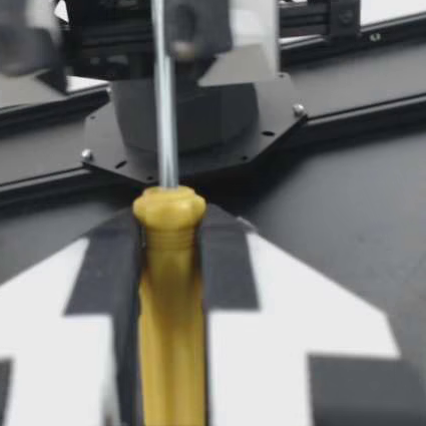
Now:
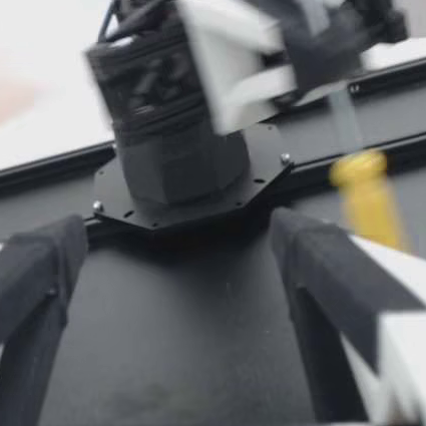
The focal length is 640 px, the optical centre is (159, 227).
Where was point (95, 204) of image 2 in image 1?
[84, 153]
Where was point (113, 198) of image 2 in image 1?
[104, 147]
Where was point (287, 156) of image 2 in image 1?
[300, 108]
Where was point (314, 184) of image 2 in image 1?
[328, 140]
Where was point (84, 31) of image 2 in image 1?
out of view
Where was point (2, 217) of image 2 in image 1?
out of view
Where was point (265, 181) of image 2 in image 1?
[274, 135]
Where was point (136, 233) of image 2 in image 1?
[128, 185]
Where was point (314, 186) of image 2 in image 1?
[328, 143]
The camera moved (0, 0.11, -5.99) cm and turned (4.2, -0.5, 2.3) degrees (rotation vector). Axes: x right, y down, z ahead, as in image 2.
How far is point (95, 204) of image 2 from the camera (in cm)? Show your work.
Same point in image 1: (84, 153)
Lens distortion: small
Without the rotation = (84, 153) rotated by (-4.2, 0.5, -2.3) degrees = (88, 203)
Parallax in x = 88 - 95 = -7 px, too small to triangulate
Estimated depth ~ 63.4 cm
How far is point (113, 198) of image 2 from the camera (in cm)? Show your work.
Same point in image 1: (104, 147)
Lens distortion: small
Without the rotation = (104, 147) rotated by (-4.2, 0.5, -2.3) degrees = (108, 196)
Parallax in x = 108 - 113 = -5 px, too small to triangulate
Estimated depth ~ 64.2 cm
